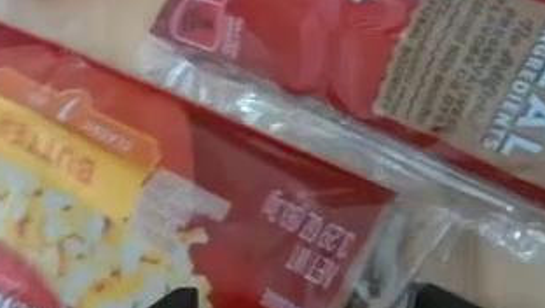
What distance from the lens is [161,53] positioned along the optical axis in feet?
0.452

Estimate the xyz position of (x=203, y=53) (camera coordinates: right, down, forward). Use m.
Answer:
(-0.015, -0.021, 0.125)

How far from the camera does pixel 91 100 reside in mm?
123

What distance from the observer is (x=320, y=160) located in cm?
10.0

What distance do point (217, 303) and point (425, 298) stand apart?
0.117 feet

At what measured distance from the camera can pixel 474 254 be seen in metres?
0.088

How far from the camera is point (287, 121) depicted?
0.114m

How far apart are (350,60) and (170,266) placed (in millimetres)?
50

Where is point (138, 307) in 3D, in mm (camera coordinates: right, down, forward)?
(-25, 28, 102)

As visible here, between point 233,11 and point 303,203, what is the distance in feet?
0.161

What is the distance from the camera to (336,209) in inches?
3.61

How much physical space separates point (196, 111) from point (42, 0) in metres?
0.079

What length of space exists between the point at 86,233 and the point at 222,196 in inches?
1.24

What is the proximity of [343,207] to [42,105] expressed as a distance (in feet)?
0.246

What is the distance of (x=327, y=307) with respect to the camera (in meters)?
0.088

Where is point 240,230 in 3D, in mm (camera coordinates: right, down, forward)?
(-6, 13, 97)

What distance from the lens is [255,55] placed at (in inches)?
4.63

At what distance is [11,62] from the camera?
0.448 ft
